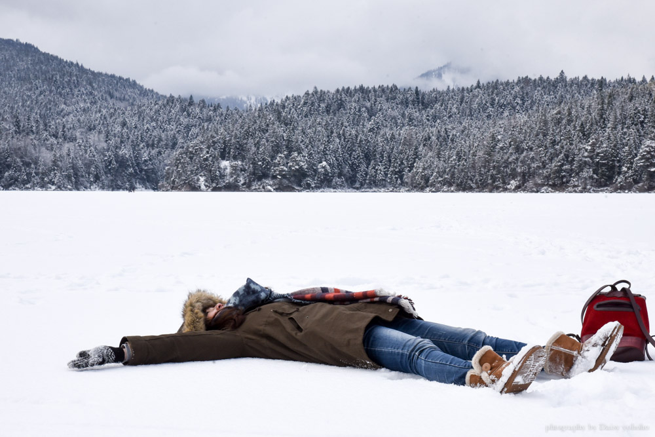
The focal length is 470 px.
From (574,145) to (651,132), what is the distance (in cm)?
858

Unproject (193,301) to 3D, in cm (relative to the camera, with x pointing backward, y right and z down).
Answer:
(-289, -83, 51)

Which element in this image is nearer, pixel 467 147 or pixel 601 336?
pixel 601 336

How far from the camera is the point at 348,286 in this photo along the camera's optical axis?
18.1ft

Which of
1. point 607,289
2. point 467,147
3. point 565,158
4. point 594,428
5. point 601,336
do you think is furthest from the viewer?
point 467,147

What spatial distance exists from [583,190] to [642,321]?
64.7 m

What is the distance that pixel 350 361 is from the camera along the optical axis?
2566mm

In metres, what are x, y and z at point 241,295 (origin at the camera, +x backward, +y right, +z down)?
(-2.85, -0.53, 0.47)

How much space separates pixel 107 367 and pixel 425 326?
1.83 meters

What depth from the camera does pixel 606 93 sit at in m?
75.2

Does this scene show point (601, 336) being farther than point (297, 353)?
No

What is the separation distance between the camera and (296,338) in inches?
104

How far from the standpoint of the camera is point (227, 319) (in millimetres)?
2877

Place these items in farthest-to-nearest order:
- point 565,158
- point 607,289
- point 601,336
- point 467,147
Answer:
point 467,147, point 565,158, point 607,289, point 601,336

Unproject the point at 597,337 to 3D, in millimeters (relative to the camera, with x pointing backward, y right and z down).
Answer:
(-2176, 1258, 552)

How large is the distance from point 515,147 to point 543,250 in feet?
230

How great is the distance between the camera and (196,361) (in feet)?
8.96

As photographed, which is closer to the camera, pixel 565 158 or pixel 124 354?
pixel 124 354

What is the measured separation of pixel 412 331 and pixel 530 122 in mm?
84004

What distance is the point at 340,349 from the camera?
8.28 feet

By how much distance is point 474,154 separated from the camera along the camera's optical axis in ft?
249

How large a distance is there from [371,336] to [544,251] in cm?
599

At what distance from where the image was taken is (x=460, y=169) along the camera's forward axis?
7394 cm
